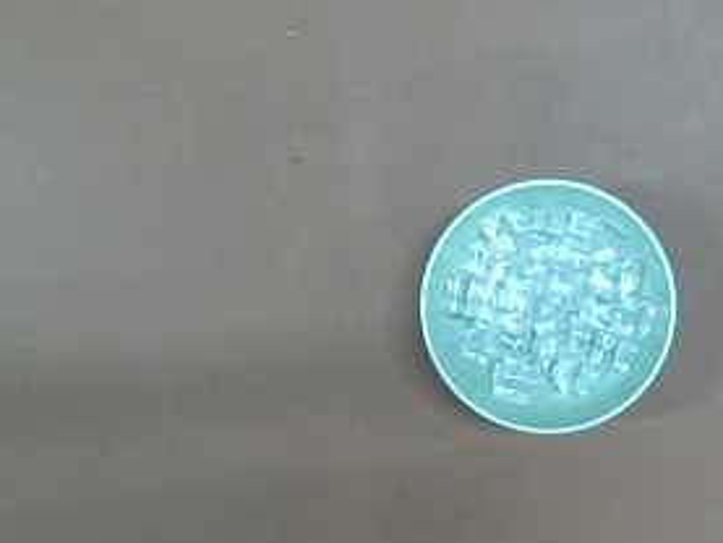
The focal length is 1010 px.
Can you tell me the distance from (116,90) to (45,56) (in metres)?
0.04

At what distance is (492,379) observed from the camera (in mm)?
554

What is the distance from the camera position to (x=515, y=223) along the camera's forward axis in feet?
1.81

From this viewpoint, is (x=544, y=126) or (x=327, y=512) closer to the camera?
(x=544, y=126)

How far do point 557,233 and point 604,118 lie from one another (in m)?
0.07

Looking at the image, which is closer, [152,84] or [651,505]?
[651,505]

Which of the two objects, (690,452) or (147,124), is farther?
(147,124)

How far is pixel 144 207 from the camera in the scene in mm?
614

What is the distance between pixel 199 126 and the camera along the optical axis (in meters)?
0.60

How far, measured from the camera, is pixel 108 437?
630 millimetres

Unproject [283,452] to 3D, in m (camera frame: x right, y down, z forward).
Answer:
(-0.045, 0.108, 0.610)

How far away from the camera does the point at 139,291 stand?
61.9 centimetres

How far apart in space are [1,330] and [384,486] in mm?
244

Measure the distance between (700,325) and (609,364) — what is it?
6.3 cm

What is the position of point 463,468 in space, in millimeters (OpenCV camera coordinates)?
(60, 116, 589)

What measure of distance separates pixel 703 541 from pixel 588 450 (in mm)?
88

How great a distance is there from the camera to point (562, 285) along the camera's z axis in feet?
1.80

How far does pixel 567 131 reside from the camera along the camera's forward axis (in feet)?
1.84

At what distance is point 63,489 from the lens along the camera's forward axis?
0.64 meters

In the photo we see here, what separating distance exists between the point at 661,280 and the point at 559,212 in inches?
2.65

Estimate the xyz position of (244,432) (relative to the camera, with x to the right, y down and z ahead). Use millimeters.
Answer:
(-67, 95, 613)
